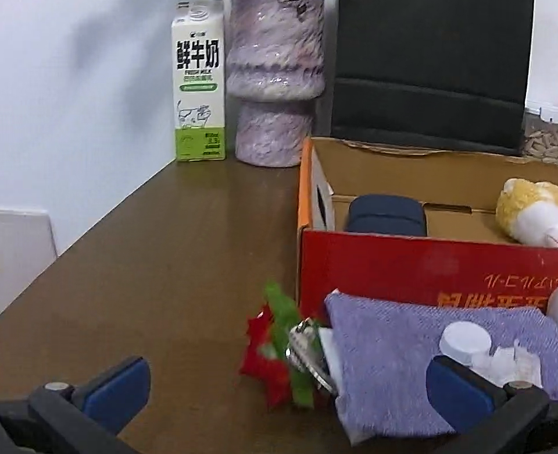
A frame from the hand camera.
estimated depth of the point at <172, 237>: 0.405 m
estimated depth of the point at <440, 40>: 0.494 m
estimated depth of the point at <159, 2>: 0.635 m
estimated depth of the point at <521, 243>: 0.384 m
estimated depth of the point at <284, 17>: 0.503 m
